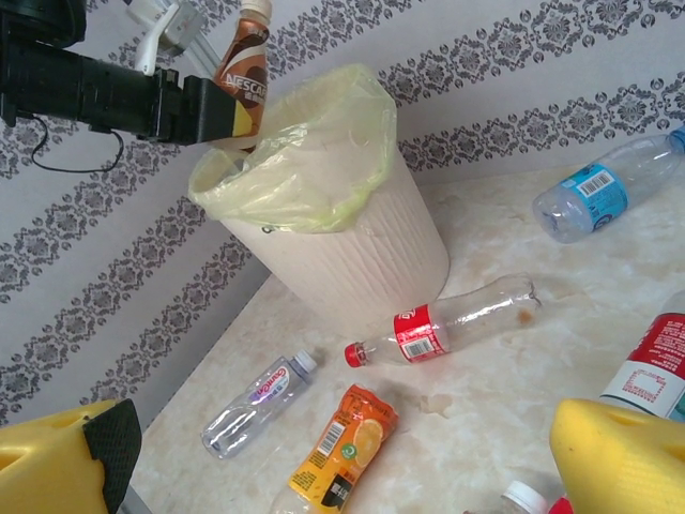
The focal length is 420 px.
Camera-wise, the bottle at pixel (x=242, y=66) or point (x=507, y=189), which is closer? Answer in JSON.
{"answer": "bottle at pixel (x=242, y=66)"}

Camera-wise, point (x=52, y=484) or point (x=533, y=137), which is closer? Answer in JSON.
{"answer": "point (x=52, y=484)"}

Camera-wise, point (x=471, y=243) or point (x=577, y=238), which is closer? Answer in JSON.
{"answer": "point (x=577, y=238)"}

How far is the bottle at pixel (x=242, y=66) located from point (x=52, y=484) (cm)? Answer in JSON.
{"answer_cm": 44.0}

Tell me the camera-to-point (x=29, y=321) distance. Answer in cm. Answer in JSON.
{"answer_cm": 68.5}

